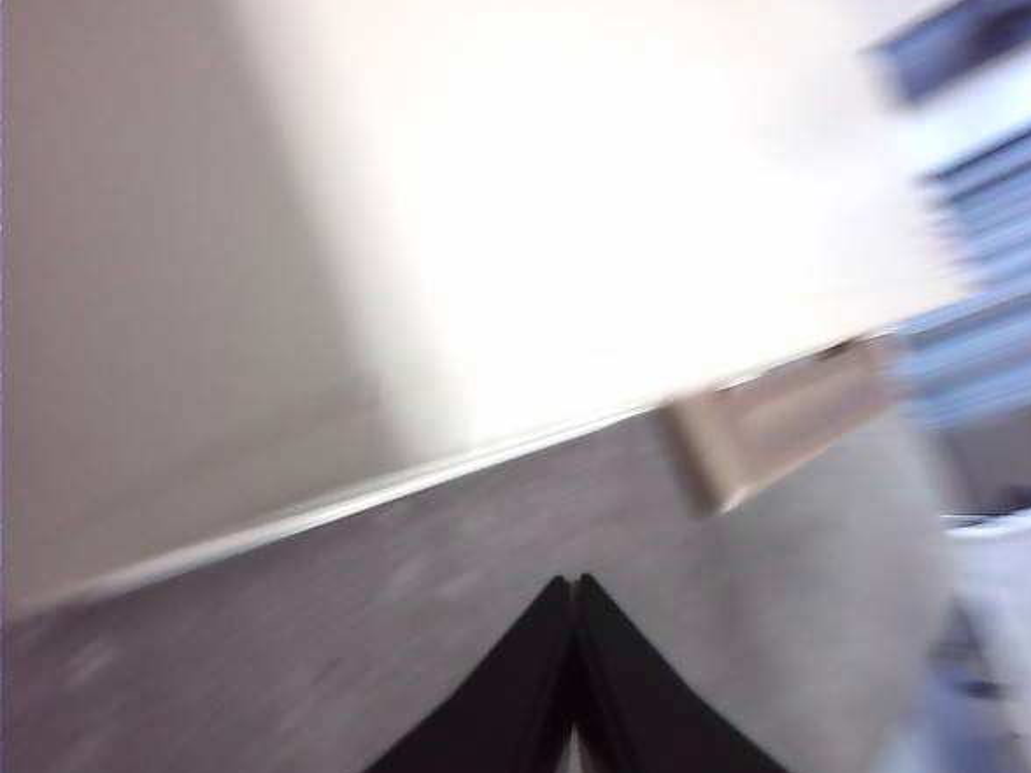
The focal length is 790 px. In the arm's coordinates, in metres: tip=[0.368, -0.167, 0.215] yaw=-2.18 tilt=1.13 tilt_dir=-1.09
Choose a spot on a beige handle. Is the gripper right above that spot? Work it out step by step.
Beige handle: at (781, 425)
Spot straight below the gripper: (129, 756)
Gap right in the image ≈ 0.071 m
Gap up in the image ≈ 0.062 m
Image right, in the arm's axes = (cos(yaw), sin(yaw)) = (cos(-2.18), sin(-2.18)) = (-0.572, -0.820)
Image up, in the arm's axes = (-sin(yaw), cos(yaw)) = (0.820, -0.572)
Move = gap right · image right + gap up · image up = 0.071 · (-0.572, -0.820) + 0.062 · (0.820, -0.572) = (0.010, -0.094) m
Goal = tip + move = (0.368, -0.167) + (0.010, -0.094) = (0.378, -0.261) m
Distance to move = √(0.010² + (-0.094)²) = 0.095 m
Lined up (within 0.02 m)? 0.095 ≥ 0.02, so no
